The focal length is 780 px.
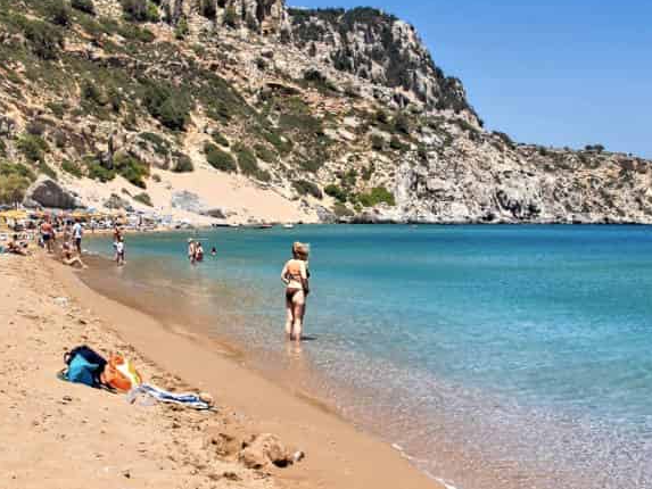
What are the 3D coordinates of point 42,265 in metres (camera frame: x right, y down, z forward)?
(-9.57, 0.70, 27.25)

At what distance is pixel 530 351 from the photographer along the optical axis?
13877 millimetres

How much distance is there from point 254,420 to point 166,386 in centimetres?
158

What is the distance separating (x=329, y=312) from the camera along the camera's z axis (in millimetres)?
19452

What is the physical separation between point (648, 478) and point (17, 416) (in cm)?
564

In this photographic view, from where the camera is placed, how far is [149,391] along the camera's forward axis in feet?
27.9

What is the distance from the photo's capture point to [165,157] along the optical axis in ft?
254

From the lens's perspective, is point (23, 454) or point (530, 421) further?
point (530, 421)

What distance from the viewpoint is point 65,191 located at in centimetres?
5987

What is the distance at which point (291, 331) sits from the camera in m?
14.6

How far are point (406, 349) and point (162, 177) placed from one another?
2566 inches

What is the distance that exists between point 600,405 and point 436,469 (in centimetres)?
354

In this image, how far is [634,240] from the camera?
248 ft

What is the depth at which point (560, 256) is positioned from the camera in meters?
48.3

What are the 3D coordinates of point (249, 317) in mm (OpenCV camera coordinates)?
(-1715, 1668, 17957)

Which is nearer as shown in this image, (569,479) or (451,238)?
(569,479)

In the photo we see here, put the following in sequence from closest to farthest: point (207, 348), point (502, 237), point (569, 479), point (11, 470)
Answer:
point (11, 470), point (569, 479), point (207, 348), point (502, 237)

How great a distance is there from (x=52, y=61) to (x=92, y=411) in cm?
7862

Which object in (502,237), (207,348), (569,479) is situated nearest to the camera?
(569,479)

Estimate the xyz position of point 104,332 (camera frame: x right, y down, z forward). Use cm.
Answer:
(-358, 143, 1297)

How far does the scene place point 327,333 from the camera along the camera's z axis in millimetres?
15800

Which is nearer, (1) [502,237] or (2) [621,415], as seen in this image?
(2) [621,415]

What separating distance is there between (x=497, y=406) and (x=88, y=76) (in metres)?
78.1
